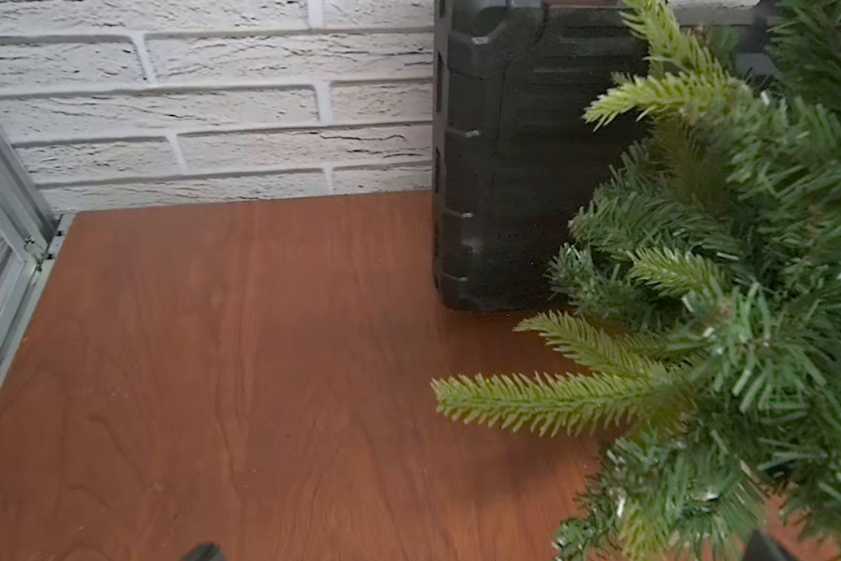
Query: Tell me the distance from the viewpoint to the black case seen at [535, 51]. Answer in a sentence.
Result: It's about 31.0 cm away.
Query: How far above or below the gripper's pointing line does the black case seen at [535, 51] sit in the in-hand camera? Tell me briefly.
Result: Looks like 4.1 cm up.
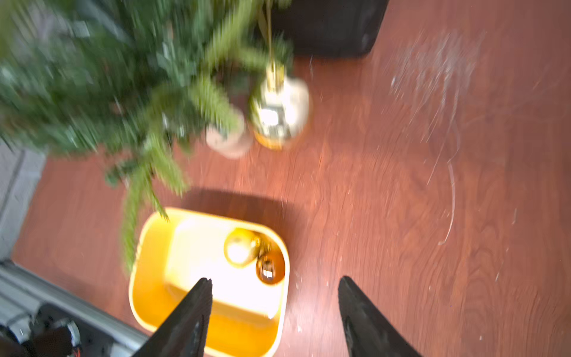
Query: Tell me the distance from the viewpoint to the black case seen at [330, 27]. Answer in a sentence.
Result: It's about 29.6 cm away.
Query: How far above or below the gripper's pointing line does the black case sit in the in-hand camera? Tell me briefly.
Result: Looks like 13.8 cm up.
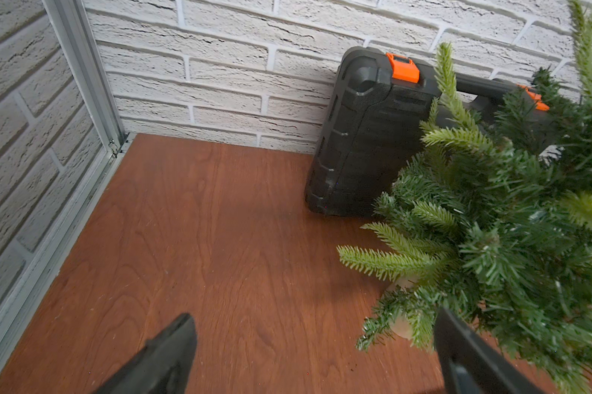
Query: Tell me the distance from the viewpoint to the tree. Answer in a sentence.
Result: It's about 22.3 cm away.
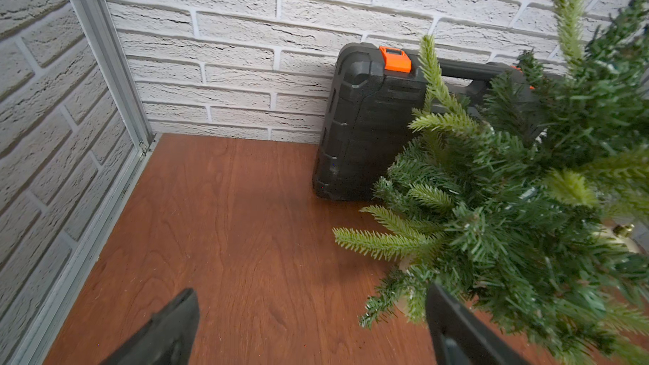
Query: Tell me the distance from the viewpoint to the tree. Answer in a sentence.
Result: It's about 22.2 cm away.
